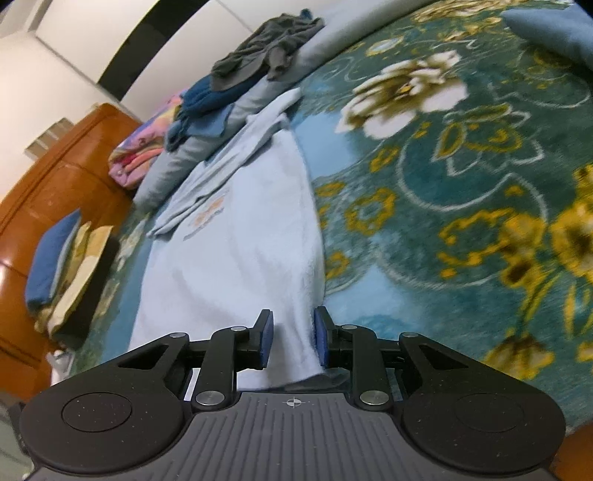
What distance separates point (x=289, y=126) from the camera?
Approx. 34.6 cm

Determine whether the spot at (x=333, y=40) is positioned at a distance of less than 90 cm from the camera.
Yes

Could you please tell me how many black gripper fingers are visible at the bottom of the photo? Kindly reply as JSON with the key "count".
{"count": 2}

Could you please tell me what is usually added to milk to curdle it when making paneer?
Lemon juice or vinegar.

10 cm — is point (x=223, y=221) closer than that to the camera?
No

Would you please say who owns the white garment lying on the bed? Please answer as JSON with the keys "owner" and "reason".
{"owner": null, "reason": "The photo can't show who owns it."}

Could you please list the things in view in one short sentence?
There is a floral bed cover, a white garment, a long grey roll of fabric, some folded cloths, a brown headboard and a black gripper.

